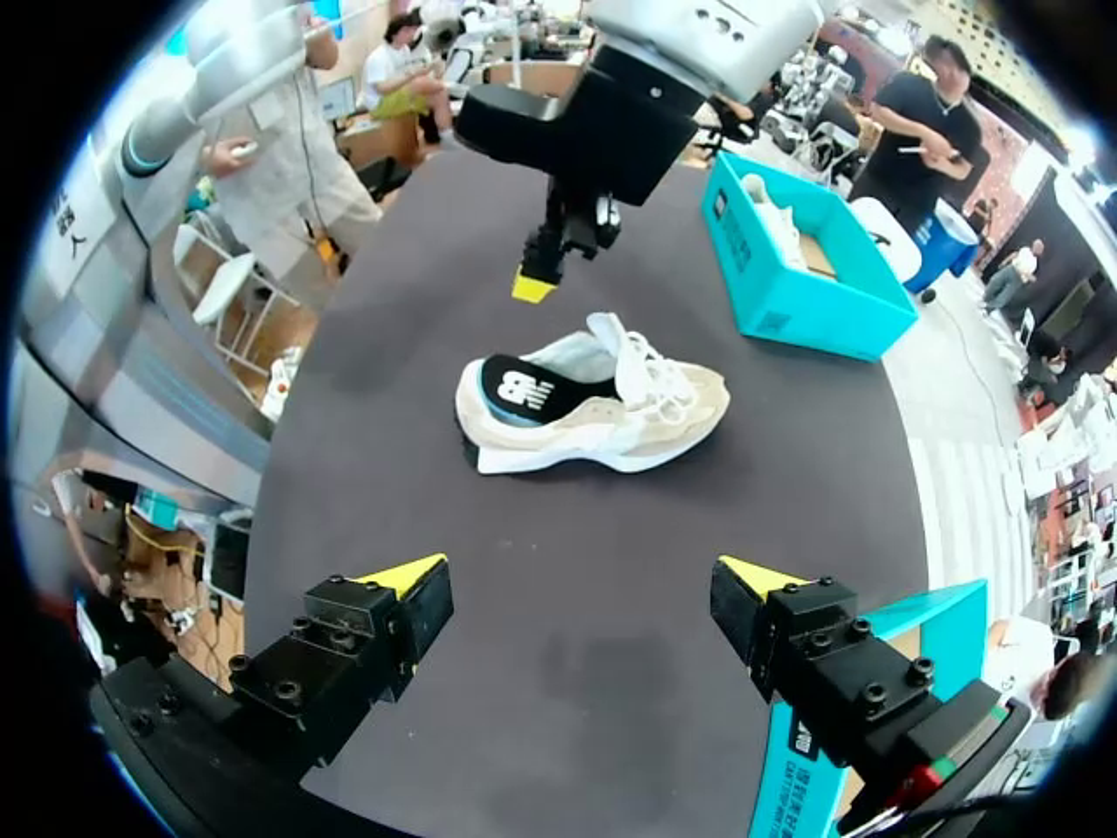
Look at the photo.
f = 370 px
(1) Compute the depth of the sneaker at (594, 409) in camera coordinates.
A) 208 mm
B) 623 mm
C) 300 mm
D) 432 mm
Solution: C) 300 mm
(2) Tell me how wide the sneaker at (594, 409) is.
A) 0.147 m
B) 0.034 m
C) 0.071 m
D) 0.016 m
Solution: A) 0.147 m
